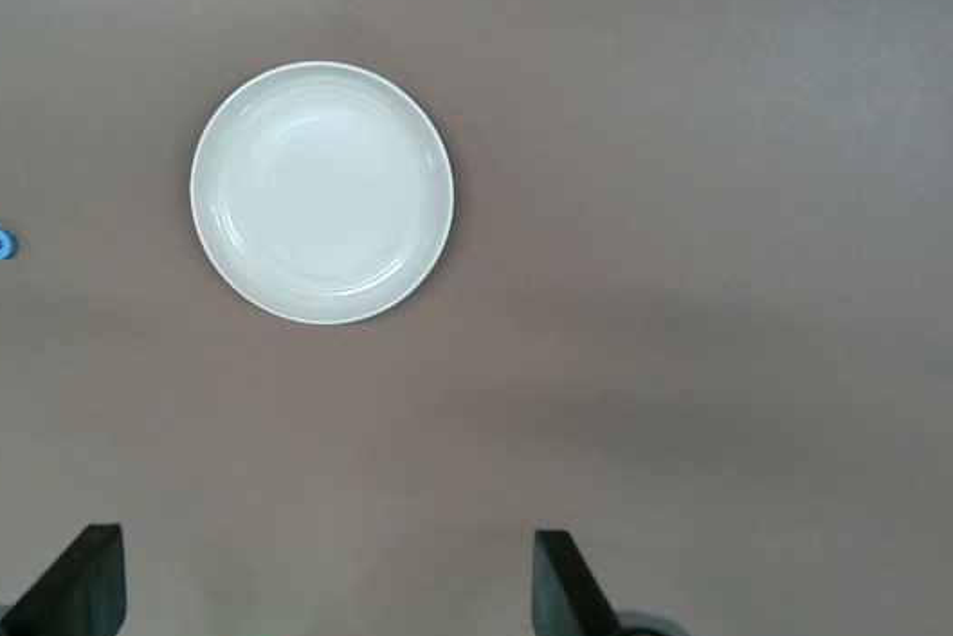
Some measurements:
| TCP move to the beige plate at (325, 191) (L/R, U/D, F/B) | 29 mm to the left / 92 mm up / 396 mm forward |
